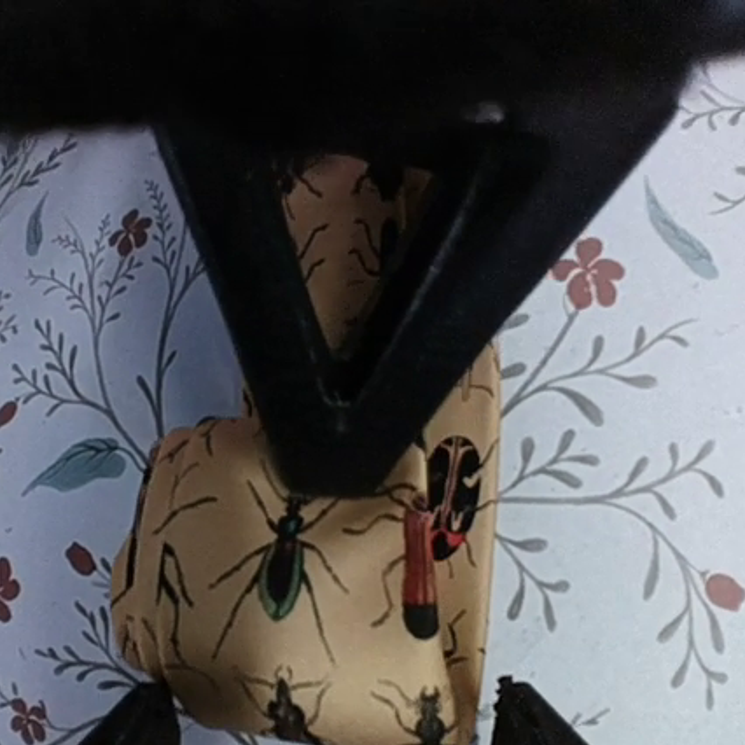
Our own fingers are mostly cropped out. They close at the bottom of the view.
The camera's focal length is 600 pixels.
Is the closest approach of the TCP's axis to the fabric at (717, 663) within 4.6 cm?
No
